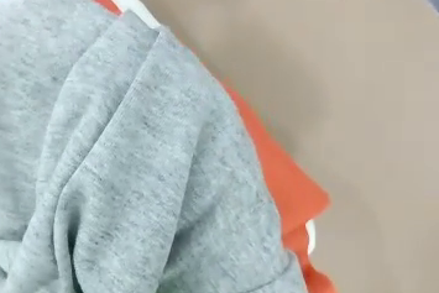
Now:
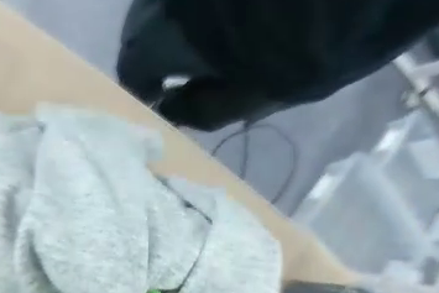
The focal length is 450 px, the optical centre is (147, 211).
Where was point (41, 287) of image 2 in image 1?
moved
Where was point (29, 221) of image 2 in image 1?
moved
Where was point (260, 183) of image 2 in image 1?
hidden
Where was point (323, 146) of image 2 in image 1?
out of view
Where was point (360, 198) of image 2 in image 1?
out of view
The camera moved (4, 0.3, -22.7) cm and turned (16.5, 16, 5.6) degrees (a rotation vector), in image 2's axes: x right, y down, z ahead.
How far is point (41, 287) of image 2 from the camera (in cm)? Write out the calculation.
Same point in image 1: it moved, so can't triangulate
Estimated depth ≈ 13.4 cm
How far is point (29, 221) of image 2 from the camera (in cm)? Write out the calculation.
Same point in image 1: it moved, so can't triangulate
Estimated depth ≈ 12.9 cm
